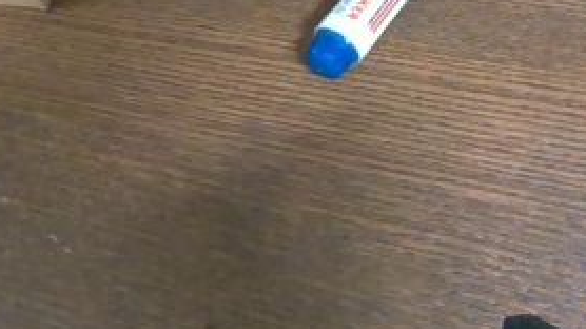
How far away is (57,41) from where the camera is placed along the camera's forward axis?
0.22 m

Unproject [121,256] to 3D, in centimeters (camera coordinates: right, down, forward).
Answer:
(-4.8, 2.6, 18.9)

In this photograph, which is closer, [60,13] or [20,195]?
[20,195]

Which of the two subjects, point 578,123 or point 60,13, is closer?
point 578,123

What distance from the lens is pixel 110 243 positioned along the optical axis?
191mm

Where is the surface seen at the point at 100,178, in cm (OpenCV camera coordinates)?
(-5.7, 0.4, 19.9)

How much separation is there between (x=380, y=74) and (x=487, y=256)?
0.192 feet

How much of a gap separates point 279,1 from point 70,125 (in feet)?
0.26

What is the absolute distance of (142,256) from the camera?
189mm

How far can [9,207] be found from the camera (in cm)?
19.6

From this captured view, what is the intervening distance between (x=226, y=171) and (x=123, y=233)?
34 mm

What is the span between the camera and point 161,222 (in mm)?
193

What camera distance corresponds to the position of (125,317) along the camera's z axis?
0.600 ft

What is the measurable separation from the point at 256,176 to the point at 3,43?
0.10 m

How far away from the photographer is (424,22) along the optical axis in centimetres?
21.5

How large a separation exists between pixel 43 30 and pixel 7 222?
0.07m

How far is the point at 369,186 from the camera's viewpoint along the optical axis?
0.20 metres

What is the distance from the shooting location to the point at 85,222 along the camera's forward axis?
0.635 feet

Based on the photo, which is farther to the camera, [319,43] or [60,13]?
[60,13]

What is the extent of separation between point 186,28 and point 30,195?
0.07 meters

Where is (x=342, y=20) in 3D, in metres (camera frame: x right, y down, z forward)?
(0.014, -0.042, 0.199)
